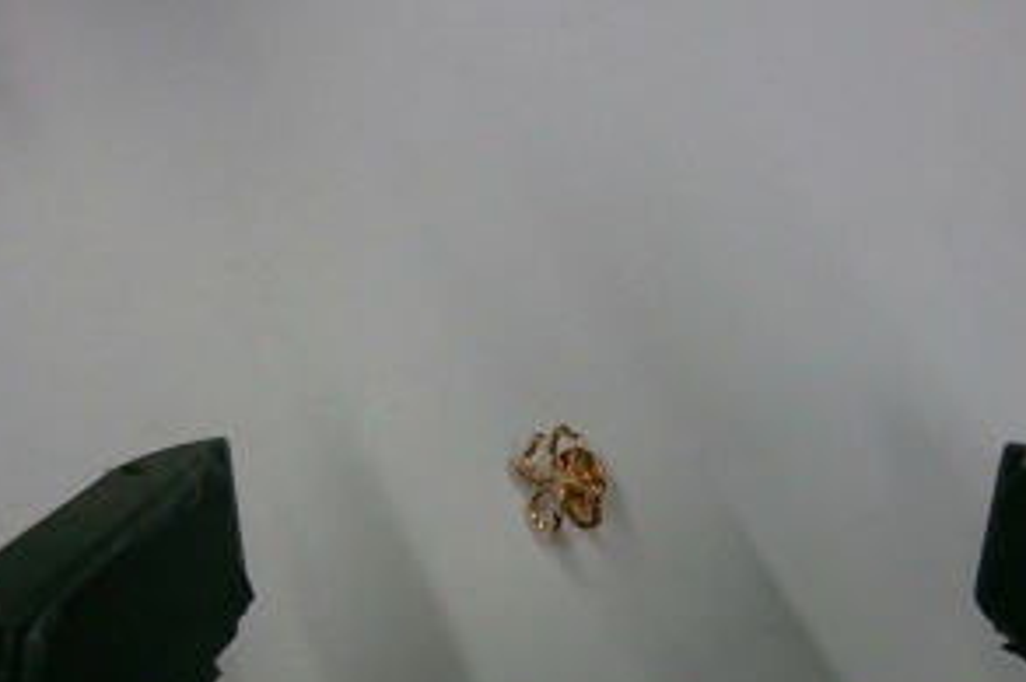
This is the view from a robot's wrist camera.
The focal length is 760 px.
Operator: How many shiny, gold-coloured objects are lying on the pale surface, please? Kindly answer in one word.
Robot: One
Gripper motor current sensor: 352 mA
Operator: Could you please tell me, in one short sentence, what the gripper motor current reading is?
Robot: The gripper motor current reading is 352 mA.
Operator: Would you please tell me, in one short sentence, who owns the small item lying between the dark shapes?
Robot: I'm sorry, but I can't tell who owns it from the photo.
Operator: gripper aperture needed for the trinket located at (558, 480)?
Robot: approx. 12 mm
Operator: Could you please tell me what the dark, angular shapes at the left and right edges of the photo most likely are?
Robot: The gripper's fingers
